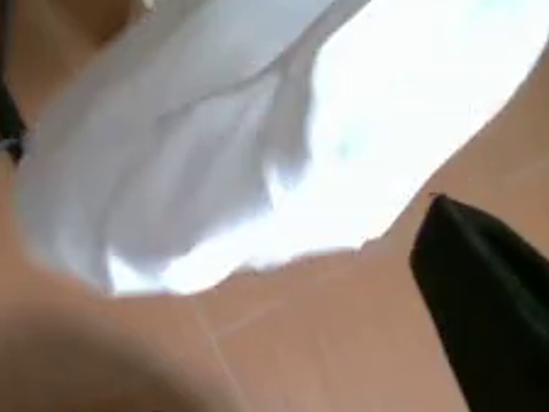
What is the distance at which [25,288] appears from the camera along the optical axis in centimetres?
124.2

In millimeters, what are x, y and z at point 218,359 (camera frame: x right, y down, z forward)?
(-94, 257, 1340)

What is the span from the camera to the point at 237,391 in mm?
1343

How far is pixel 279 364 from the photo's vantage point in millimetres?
1378

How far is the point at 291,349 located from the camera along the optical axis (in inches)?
54.73

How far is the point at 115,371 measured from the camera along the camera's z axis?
4.178 feet

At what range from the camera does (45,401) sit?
122.3cm

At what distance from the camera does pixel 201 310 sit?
133.9 cm

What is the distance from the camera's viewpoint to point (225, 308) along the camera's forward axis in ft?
4.461

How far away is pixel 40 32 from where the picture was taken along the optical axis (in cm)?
132.5

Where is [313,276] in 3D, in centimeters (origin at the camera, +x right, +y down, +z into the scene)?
(6.0, 12.3, 142.3)

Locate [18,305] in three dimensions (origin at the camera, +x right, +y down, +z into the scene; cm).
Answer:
(-40.8, 16.0, 123.3)
